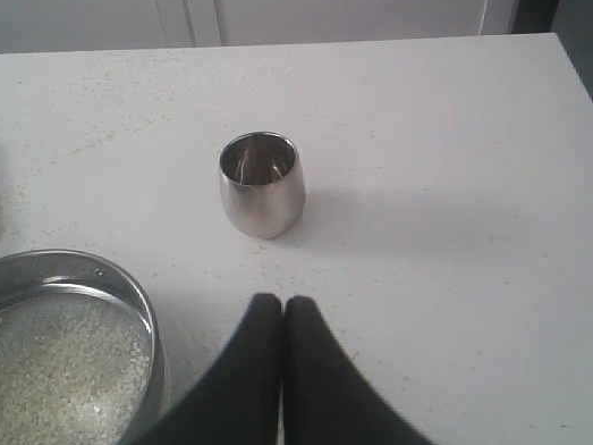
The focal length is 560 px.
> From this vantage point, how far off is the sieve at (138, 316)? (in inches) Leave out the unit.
17.9
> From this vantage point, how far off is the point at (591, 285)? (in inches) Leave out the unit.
17.8
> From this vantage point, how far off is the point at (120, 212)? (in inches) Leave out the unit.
21.2
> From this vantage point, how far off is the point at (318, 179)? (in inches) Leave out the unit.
21.6
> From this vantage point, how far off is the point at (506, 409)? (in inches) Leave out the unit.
15.5
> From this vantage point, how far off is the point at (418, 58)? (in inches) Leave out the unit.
26.3
